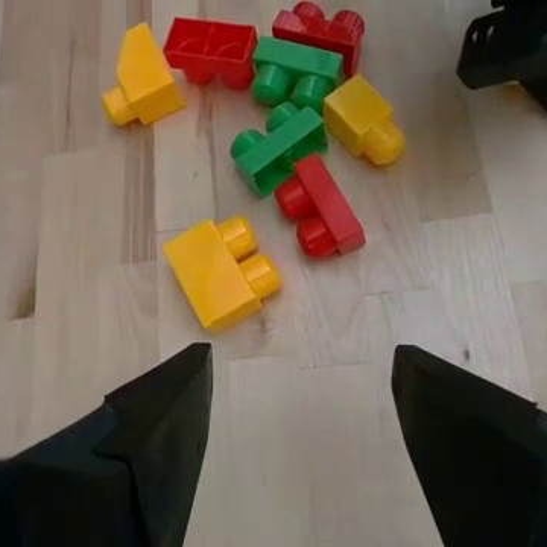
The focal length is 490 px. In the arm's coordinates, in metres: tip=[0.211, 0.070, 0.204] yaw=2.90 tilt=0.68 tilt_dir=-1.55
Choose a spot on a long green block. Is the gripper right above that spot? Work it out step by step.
Long green block: pixel (298, 69)
Spot straight below the gripper: (346, 401)
Error right in the picture ~ -0.022 m
Error up in the picture ~ 0.225 m
Picture right, in the arm's axes = (cos(yaw), sin(yaw)) = (cos(2.90), sin(2.90)) = (-0.971, 0.239)
Picture up, in the arm's axes = (-sin(yaw), cos(yaw)) = (-0.239, -0.971)
Move = error right * picture right + error up * picture up = -0.022 * (-0.971, 0.239) + 0.225 * (-0.239, -0.971) = (-0.032, -0.224) m
Target = tip + move = (0.211, 0.070) + (-0.032, -0.224) = (0.179, -0.154) m
Length of the move = sqrt((-0.032)**2 + (-0.224)**2) = 0.226 m
Lined up (within 0.02 m)? 0.226 >= 0.02, so no
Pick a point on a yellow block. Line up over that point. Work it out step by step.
Yellow block: pixel (146, 99)
Spot straight below the gripper: (346, 401)
Error right in the picture ~ -0.135 m
Error up in the picture ~ 0.215 m
Picture right, in the arm's axes = (cos(yaw), sin(yaw)) = (cos(2.90), sin(2.90)) = (-0.971, 0.239)
Picture up, in the arm's axes = (-sin(yaw), cos(yaw)) = (-0.239, -0.971)
Move = error right * picture right + error up * picture up = -0.135 * (-0.971, 0.239) + 0.215 * (-0.239, -0.971) = (0.080, -0.241) m
Target = tip + move = (0.211, 0.070) + (0.080, -0.241) = (0.291, -0.171) m
Length of the move = sqrt(0.080**2 + (-0.241)**2) = 0.254 m
Lined up before the move (within 0.02 m)? 0.254 >= 0.02, so no
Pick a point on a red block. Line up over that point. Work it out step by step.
Red block: pixel (312, 202)
Spot straight below the gripper: (346, 401)
Error right in the picture ~ -0.015 m
Error up in the picture ~ 0.125 m
Picture right, in the arm's axes = (cos(yaw), sin(yaw)) = (cos(2.90), sin(2.90)) = (-0.971, 0.239)
Picture up, in the arm's axes = (-sin(yaw), cos(yaw)) = (-0.239, -0.971)
Move = error right * picture right + error up * picture up = -0.015 * (-0.971, 0.239) + 0.125 * (-0.239, -0.971) = (-0.015, -0.125) m
Target = tip + move = (0.211, 0.070) + (-0.015, -0.125) = (0.196, -0.055) m
Length of the move = sqrt((-0.015)**2 + (-0.125)**2) = 0.126 m
Lined up before the move (within 0.02 m)? 0.126 >= 0.02, so no
